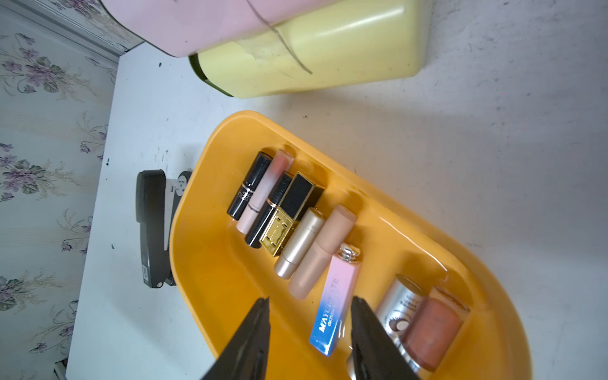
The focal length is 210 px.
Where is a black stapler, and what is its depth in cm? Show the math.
Location: (151, 230)
Endpoints: (155, 287), (164, 173)
Apparent size = sqrt((164 - 155)^2 + (287 - 173)^2) = 114 px
Actual size ≈ 14.3 cm
Depth = focal length * actual size / apparent size = 210 * 14.3 / 114 = 26.3 cm
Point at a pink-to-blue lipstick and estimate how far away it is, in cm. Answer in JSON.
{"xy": [335, 295], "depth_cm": 16.7}
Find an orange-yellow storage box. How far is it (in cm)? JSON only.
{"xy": [214, 256], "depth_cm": 23.7}
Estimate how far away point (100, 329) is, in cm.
41.2
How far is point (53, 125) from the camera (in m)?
0.488
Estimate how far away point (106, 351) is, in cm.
39.1
